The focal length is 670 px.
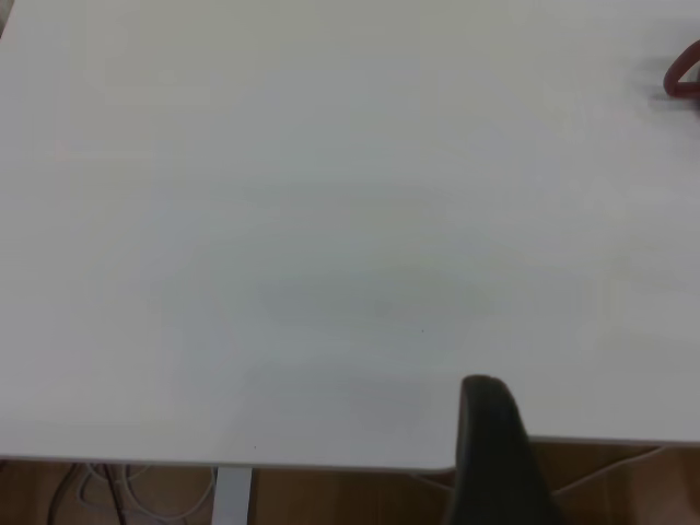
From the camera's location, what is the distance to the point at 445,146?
563mm

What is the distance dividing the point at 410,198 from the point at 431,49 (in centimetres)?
15.7

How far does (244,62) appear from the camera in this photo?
602 millimetres

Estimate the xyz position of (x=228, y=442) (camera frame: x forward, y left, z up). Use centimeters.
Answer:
(46.1, 8.9, -11.8)

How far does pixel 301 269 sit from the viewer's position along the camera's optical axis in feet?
1.690

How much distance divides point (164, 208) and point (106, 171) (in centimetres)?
6.2

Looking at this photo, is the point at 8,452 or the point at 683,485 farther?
the point at 683,485

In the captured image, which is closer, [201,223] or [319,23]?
[201,223]

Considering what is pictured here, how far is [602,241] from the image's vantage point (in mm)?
525

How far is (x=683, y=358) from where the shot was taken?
0.485 m

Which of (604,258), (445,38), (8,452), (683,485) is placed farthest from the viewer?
(683,485)

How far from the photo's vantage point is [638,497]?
4.077 feet

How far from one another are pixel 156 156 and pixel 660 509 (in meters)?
1.117

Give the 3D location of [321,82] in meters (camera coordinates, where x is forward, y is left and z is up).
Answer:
(0.592, 0.032, 0.166)

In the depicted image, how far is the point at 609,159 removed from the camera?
0.557 meters

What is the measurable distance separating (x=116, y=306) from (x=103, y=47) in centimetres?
25.6

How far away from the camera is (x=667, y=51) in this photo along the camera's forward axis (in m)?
0.605

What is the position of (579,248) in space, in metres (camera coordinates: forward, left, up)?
(0.522, -0.172, 0.017)

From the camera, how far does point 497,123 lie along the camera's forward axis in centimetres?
57.3

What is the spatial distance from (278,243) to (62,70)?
26.2 centimetres

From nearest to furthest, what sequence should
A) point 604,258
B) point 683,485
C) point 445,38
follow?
point 604,258 → point 445,38 → point 683,485

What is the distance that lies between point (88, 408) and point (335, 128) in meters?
0.293

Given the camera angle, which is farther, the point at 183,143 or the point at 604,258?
the point at 183,143
